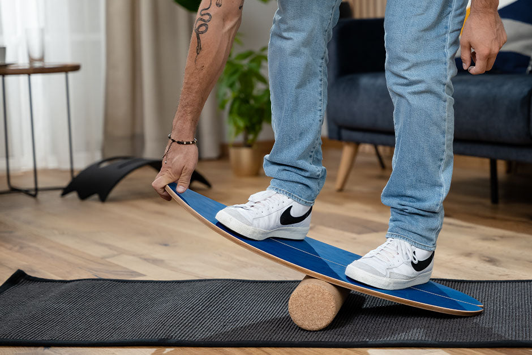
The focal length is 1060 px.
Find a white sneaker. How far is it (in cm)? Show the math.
Pixel: (267, 217)
Edges: (215, 216), (310, 218)
Size in the image = sqrt((310 - 215)^2 + (218 - 216)^2) = 95 px
True size ≈ 24.0 cm
Distance from the camera = focal length * true size / size in the image = 1060 * 24.0 / 95 = 267.8 cm
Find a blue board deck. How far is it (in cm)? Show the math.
Pixel: (326, 262)
Edges: (166, 188), (476, 313)
Size in the image = sqrt((476 - 166)^2 + (313 - 188)^2) = 334 px
True size ≈ 83.2 cm
Distance from the camera = focal length * true size / size in the image = 1060 * 83.2 / 334 = 264.0 cm
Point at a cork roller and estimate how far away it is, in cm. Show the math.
Pixel: (315, 303)
Edges: (290, 317), (346, 288)
Size in the image = sqrt((346 - 290)^2 + (317 - 288)^2) = 63 px
True size ≈ 15.1 cm
Distance from the camera = focal length * true size / size in the image = 1060 * 15.1 / 63 = 254.1 cm
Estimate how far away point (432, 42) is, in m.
2.54
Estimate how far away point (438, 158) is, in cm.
258.2
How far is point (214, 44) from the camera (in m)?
2.57
